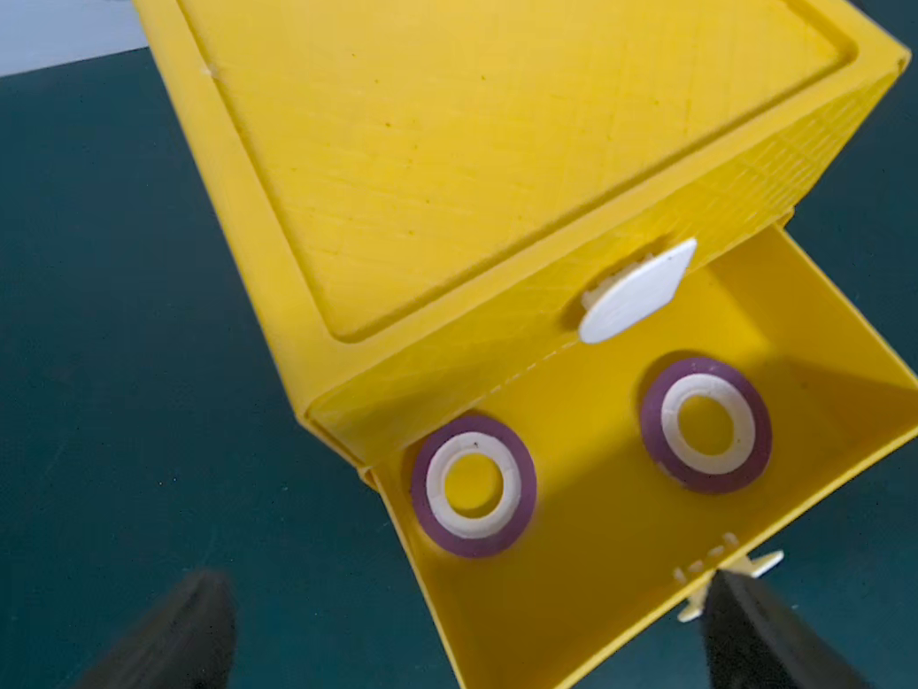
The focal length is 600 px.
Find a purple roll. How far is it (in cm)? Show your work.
Position in the image: (718, 475)
Edges: (666, 472), (749, 382)
Apparent size = √((749 − 666)² + (472 − 382)²) = 122 px
True size ≈ 5.2 cm
Distance = focal length × true size / apparent size = 600 × 5.2 / 122 = 25.6 cm
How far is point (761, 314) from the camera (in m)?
0.265
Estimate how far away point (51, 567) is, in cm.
32.2
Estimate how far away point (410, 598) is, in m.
0.305
